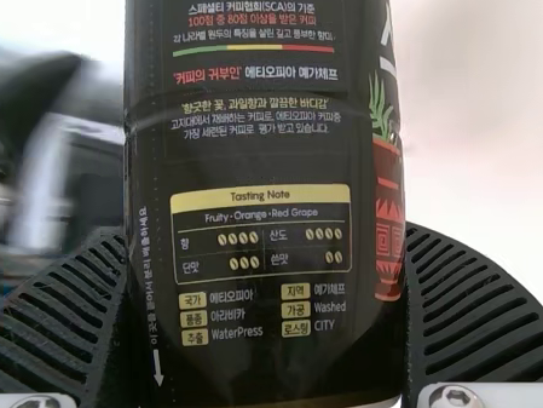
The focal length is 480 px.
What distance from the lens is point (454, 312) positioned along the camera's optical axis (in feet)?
0.276

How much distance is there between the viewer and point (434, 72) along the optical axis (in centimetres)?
44.3

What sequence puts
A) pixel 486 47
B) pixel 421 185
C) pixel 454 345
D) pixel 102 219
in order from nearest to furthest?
pixel 454 345
pixel 486 47
pixel 421 185
pixel 102 219

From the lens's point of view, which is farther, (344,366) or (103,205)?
(103,205)

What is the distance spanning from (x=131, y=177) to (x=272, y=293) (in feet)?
0.121

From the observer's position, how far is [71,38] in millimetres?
928

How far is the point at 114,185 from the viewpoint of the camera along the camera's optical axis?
3.970 ft

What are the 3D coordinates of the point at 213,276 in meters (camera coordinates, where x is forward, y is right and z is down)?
(0.085, -0.010, 0.013)

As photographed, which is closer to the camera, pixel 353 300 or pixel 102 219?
pixel 353 300

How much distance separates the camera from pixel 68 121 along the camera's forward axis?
42.64 inches

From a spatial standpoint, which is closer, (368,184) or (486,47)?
(368,184)

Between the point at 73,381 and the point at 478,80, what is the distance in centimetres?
40.1

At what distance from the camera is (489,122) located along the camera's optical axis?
0.374 metres

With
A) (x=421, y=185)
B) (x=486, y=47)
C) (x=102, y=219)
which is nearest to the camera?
(x=486, y=47)

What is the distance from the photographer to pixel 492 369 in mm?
72

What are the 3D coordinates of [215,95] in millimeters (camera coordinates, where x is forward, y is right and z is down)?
(89, -10, -20)

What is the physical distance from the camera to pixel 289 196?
0.086 meters

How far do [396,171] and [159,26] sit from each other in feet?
0.175

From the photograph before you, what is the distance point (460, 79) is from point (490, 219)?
13.5 centimetres

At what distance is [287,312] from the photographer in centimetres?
8.3

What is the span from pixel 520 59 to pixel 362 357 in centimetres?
35.3

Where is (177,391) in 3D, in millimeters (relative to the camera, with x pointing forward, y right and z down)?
(86, -17, 34)

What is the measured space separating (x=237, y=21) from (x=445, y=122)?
0.367m
